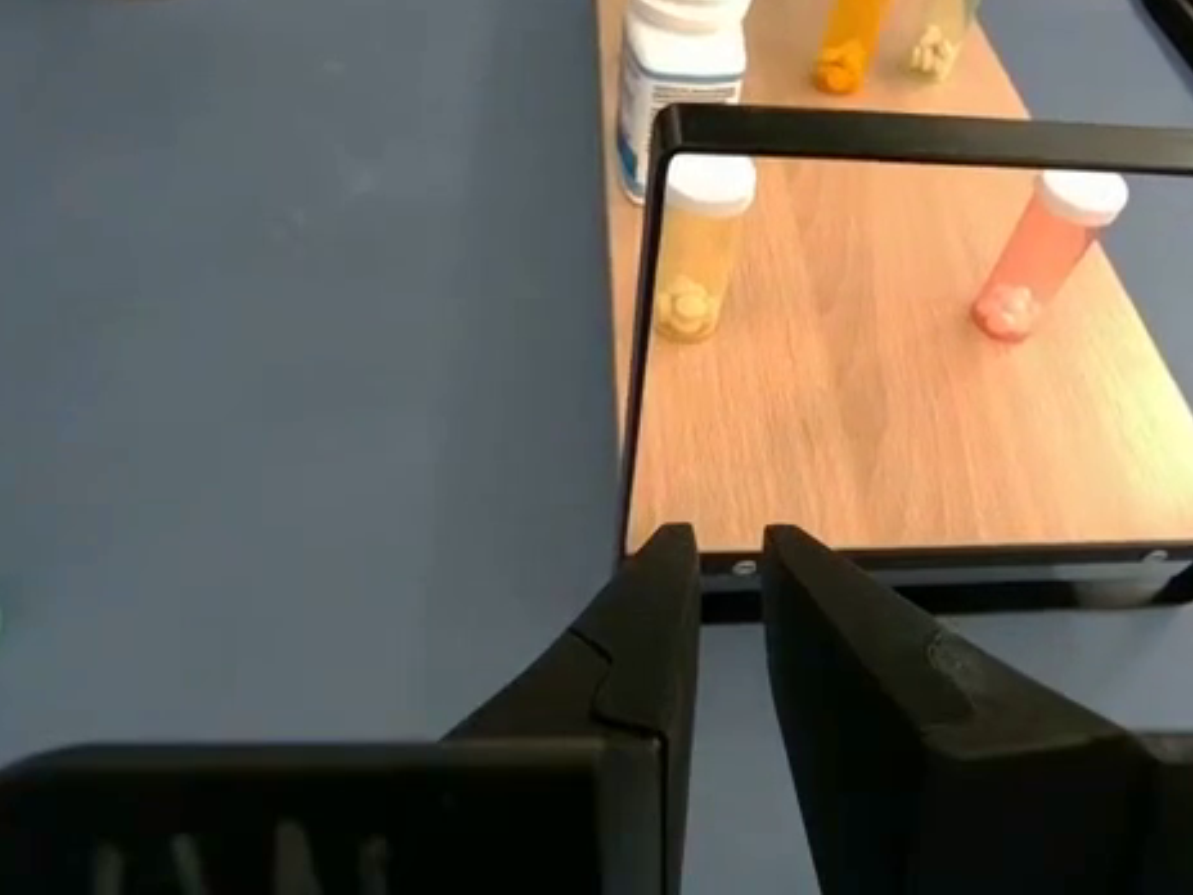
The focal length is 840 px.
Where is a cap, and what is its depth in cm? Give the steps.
Location: (1088, 196)
Edge pixels: (1042, 198), (1127, 198)
Size in pixels = 1127 − 1042 = 85 px
Physical size ≈ 2.6 cm
Distance from the camera = focal length × physical size ÷ size in pixels = 840 × 2.6 ÷ 85 = 25.7 cm
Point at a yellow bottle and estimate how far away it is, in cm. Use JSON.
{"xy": [854, 21], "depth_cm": 35.4}
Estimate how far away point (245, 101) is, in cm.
39.9
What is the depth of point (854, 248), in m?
0.316
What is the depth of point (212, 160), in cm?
37.3
